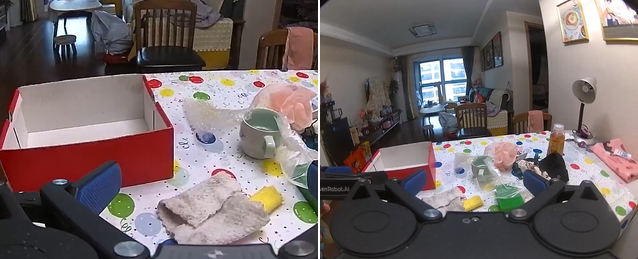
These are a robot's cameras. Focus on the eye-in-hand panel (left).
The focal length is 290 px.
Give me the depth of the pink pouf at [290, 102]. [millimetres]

Estimated at 540 millimetres.

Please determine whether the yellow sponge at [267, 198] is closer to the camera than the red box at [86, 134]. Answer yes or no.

Yes.

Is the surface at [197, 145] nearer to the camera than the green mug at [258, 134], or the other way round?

The green mug at [258, 134].

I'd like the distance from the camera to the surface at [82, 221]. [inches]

About 3.1 inches from the camera.

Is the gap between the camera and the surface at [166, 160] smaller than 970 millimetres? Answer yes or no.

Yes.

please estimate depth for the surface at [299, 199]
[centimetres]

The surface at [299, 199] sits about 44.3 centimetres away.

